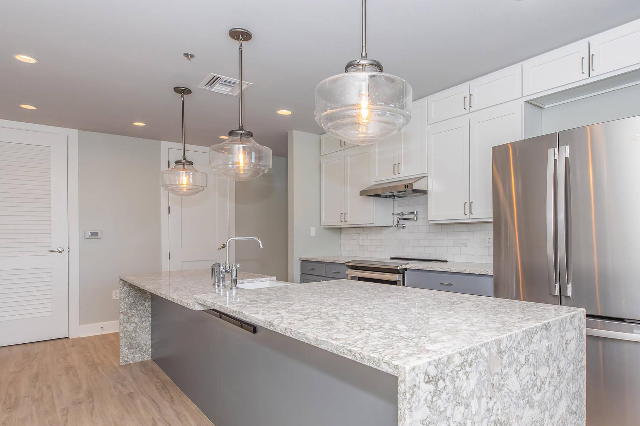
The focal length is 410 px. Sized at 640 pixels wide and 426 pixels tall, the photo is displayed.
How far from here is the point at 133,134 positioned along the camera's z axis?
5.17m

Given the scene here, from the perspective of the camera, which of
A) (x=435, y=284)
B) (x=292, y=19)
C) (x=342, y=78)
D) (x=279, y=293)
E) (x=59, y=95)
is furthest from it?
(x=59, y=95)

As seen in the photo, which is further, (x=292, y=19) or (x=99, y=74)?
(x=99, y=74)

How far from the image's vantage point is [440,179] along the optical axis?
137 inches

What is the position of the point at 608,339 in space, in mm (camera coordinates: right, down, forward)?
(1517, 668, 1966)

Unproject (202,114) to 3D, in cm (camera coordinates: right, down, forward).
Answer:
(-117, -99, 432)

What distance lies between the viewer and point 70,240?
4.92 m

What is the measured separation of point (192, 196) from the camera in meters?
5.64

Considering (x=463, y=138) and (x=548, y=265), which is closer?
(x=548, y=265)

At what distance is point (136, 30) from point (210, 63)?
1.77ft

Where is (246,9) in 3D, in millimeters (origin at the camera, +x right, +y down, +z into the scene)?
(-391, -1121, 2345)

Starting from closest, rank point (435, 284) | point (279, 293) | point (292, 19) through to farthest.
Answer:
point (279, 293) → point (292, 19) → point (435, 284)

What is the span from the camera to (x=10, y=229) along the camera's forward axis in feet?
15.2

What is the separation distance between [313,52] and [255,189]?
11.7 feet

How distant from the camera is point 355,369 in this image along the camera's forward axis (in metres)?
1.24

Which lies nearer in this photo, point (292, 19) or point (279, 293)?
point (279, 293)

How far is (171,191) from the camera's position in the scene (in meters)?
3.69

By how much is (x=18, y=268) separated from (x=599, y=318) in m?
5.41

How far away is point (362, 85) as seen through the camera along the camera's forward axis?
1.52 meters

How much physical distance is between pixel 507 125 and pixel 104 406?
3.43m

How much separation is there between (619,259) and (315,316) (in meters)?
1.64

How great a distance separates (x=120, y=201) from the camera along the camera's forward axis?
5.22 meters

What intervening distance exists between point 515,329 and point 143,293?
338 cm
